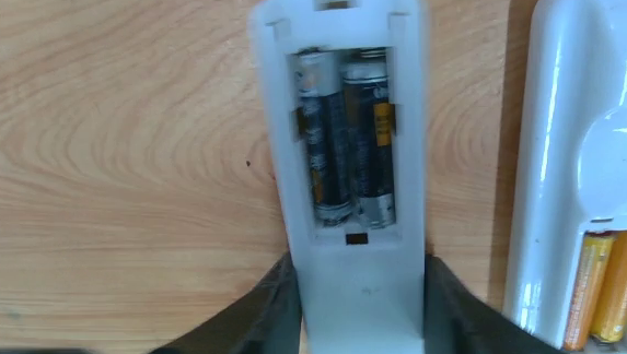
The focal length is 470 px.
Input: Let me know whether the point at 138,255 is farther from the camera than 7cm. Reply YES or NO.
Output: YES.
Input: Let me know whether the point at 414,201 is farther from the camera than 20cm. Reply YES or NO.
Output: NO.
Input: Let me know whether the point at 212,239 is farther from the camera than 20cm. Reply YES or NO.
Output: NO.
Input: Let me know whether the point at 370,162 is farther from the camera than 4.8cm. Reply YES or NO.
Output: YES.
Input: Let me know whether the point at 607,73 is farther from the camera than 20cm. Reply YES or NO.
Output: NO.
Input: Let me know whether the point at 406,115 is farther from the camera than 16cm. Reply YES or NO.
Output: NO.
